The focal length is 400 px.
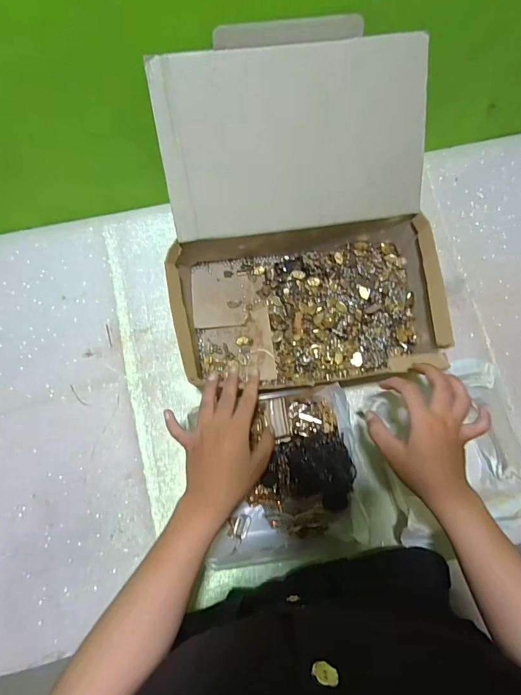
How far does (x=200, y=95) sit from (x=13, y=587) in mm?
631

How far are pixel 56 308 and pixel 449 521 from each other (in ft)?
1.911

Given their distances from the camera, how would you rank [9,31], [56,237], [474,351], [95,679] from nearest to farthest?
[95,679], [9,31], [474,351], [56,237]

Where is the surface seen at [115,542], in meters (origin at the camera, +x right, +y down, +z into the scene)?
(-0.190, 0.256, 0.516)

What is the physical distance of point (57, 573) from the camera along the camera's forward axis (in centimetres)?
50.6

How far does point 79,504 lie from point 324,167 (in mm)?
538

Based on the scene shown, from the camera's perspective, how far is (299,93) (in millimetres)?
457

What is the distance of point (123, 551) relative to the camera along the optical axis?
1.678ft

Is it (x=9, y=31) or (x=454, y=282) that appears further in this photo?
(x=454, y=282)

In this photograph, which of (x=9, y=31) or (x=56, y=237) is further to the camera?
(x=56, y=237)

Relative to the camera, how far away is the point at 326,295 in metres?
0.581

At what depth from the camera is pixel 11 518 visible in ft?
1.729

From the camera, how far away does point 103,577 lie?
0.503 m

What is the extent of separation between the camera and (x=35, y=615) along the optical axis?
487 millimetres

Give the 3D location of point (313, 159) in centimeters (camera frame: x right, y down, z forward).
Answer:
(6.5, -22.8, 48.8)

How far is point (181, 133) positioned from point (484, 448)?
0.549 metres

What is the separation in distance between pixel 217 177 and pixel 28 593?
56.7cm

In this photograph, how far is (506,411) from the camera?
56.0 cm

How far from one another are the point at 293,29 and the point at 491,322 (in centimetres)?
45.8

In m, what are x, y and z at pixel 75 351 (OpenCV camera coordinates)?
(-0.269, 0.006, 0.586)

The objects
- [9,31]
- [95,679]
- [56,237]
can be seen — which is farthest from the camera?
[56,237]

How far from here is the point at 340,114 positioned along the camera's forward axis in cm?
46.5
